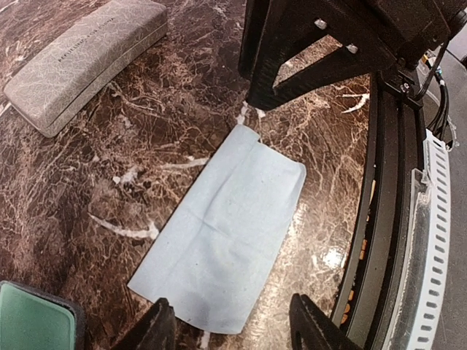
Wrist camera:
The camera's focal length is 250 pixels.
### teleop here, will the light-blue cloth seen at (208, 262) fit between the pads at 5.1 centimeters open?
No

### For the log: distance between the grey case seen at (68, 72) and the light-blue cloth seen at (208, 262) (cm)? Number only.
17.1

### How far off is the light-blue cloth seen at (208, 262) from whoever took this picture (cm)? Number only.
15.0

